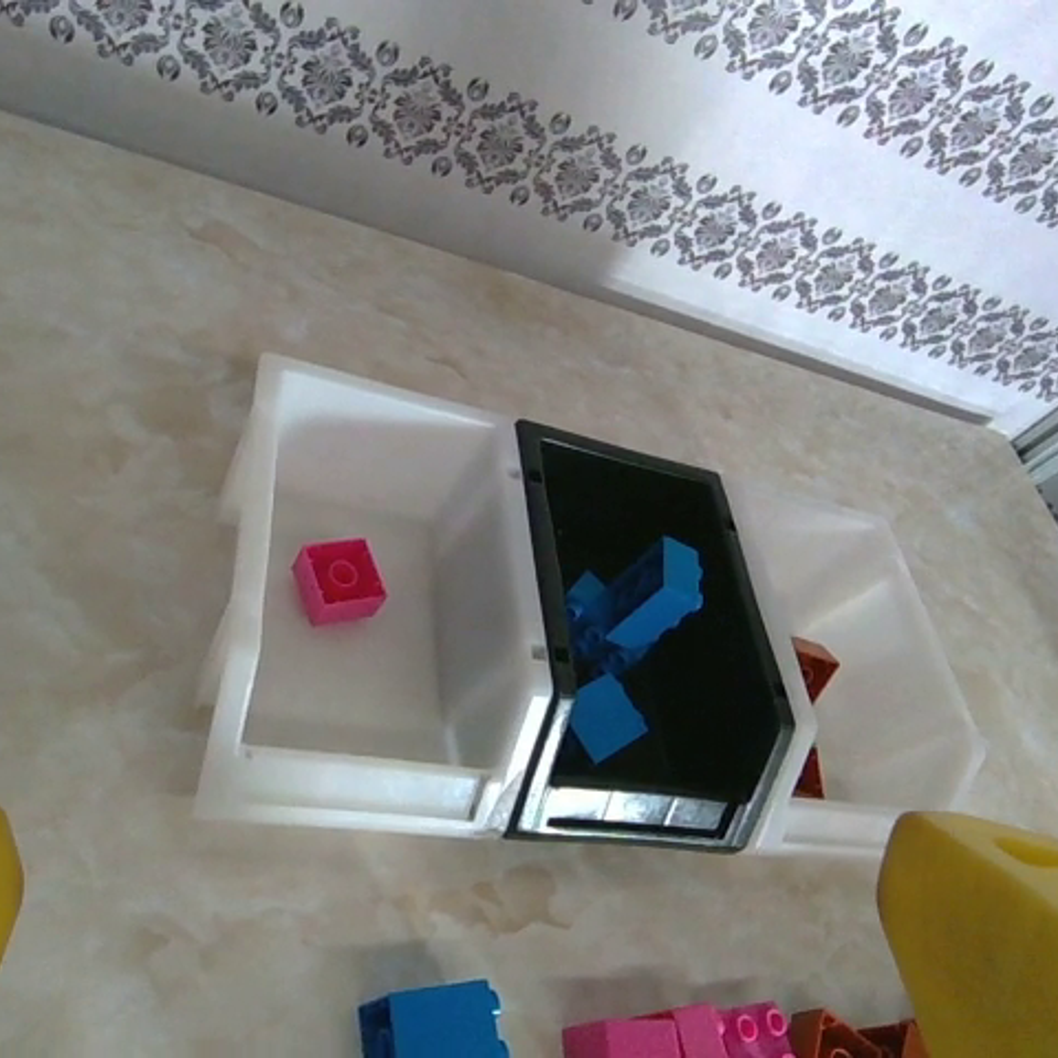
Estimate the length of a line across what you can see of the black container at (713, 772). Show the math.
True span ~ 18.0 cm
Edge pixels: (648, 841), (657, 460)
Span in pixels = sqrt((657 - 648)**2 + (841 - 460)**2) = 381 px
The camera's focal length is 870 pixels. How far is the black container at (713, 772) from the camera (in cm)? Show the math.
Distance from the camera = focal length * true span / span in pixels = 870 * 18.0 / 381 = 41.1 cm
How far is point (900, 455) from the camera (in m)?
0.711
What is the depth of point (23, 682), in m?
0.327
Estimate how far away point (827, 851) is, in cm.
40.2
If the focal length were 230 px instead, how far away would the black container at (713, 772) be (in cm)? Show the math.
Distance from the camera = focal length * true span / span in pixels = 230 * 18.0 / 381 = 10.9 cm
